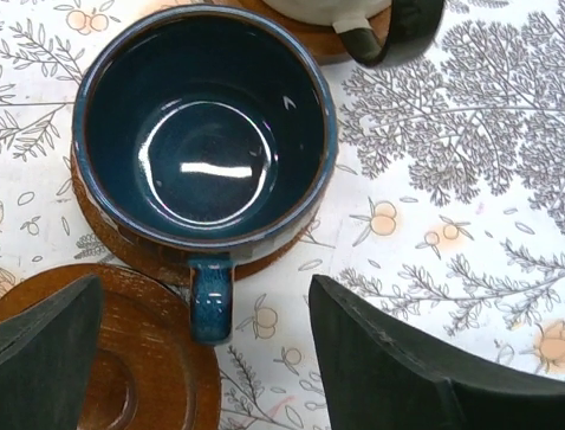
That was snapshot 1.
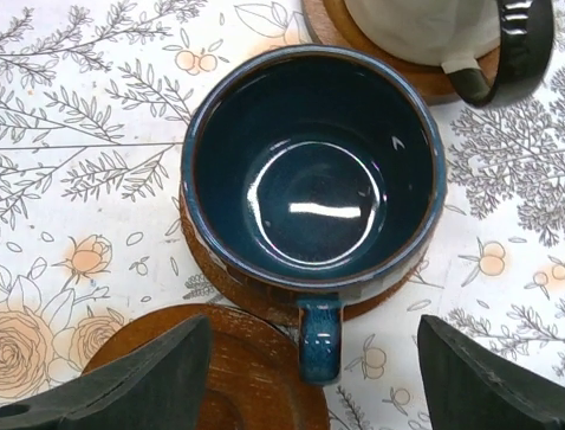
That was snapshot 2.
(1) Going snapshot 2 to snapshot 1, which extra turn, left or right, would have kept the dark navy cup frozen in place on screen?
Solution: left
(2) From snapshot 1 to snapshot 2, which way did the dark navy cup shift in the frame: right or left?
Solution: right
